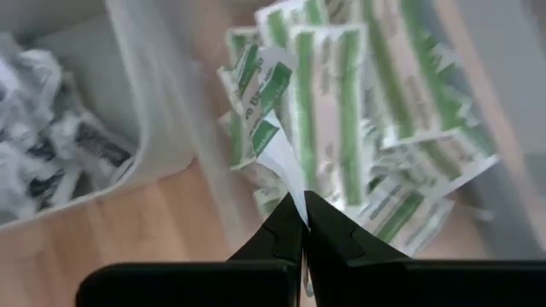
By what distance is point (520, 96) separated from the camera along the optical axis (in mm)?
165

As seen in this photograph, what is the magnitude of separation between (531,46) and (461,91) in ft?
0.277

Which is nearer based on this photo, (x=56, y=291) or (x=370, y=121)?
(x=370, y=121)

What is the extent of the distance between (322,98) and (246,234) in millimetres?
105

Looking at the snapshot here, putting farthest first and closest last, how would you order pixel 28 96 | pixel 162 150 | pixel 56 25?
pixel 56 25, pixel 28 96, pixel 162 150

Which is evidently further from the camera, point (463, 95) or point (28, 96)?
point (28, 96)

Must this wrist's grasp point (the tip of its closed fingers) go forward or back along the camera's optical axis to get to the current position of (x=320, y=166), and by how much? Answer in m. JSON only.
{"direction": "forward", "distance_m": 0.022}

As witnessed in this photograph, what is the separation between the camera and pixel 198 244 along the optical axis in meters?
0.186

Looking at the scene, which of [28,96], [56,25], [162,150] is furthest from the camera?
[56,25]

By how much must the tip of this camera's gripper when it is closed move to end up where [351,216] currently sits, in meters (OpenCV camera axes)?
(0.024, 0.011, 0.020)

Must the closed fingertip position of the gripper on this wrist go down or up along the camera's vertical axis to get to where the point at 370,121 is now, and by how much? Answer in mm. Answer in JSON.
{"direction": "up", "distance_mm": 34}

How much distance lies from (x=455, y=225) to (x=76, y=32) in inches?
11.09

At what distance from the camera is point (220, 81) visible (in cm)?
18.7

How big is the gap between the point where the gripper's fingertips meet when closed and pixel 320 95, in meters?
0.051

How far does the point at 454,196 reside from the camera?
0.553 ft

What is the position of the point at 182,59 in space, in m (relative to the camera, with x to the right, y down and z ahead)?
(-0.064, -0.064, 0.187)

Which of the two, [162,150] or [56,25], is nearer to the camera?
[162,150]

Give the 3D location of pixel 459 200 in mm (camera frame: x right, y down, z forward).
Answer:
(112, 29, 168)

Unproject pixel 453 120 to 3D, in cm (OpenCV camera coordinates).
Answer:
(8.1, -1.5, 12.7)

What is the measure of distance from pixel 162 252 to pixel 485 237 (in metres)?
0.205

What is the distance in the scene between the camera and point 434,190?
0.128m

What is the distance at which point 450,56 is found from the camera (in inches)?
5.25

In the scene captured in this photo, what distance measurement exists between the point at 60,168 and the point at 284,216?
0.555 feet

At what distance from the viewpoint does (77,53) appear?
191 mm

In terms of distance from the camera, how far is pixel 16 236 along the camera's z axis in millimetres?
196

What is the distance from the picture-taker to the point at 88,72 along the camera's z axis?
0.626 ft
